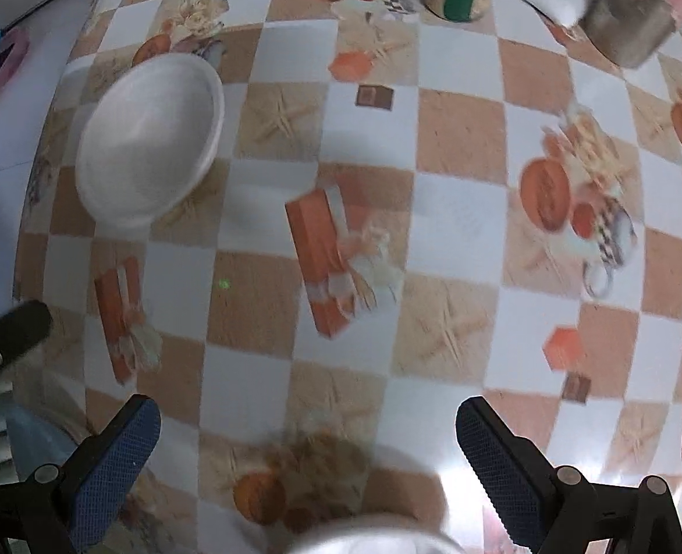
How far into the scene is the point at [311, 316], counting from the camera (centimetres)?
Close to 20.5 cm.

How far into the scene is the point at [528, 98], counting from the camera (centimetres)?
Close to 19.6 cm.

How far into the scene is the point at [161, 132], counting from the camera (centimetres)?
Close to 21.8 cm.

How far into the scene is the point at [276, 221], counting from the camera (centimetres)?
Close to 21.0 cm.

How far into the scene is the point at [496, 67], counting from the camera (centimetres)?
Close to 19.9 cm.

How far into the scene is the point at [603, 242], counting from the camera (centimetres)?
Close to 18.7 cm.

